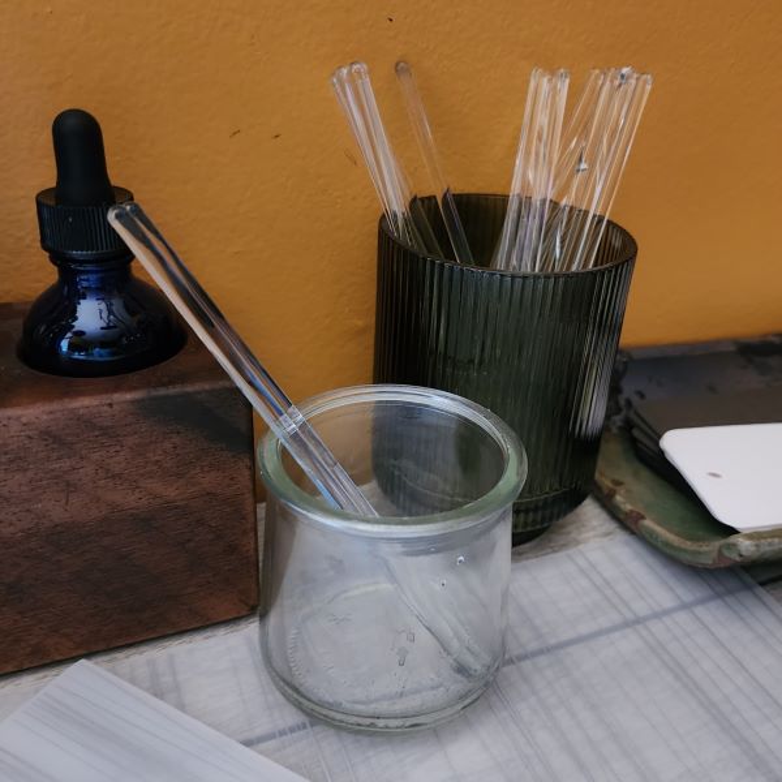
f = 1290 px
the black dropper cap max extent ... 0.04 metres
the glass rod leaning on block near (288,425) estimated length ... 0.17 metres
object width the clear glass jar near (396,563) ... 0.07 metres
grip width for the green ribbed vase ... 0.09 metres
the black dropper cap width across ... 0.03 metres
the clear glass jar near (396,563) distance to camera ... 0.37 metres
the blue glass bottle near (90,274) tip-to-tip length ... 0.08 metres
